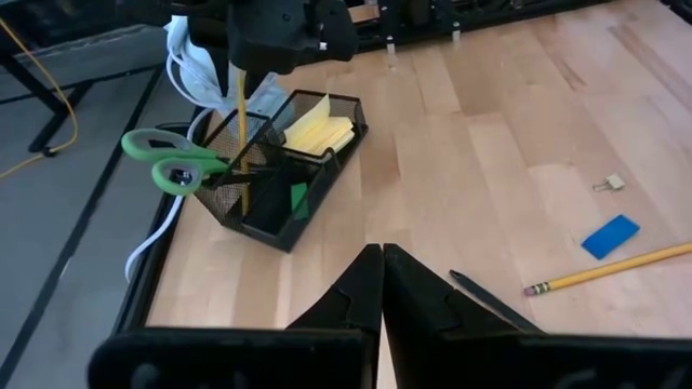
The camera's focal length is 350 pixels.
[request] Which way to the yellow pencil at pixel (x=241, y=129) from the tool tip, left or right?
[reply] Left.
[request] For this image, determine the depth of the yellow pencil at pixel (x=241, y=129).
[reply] Around 15.0 inches.
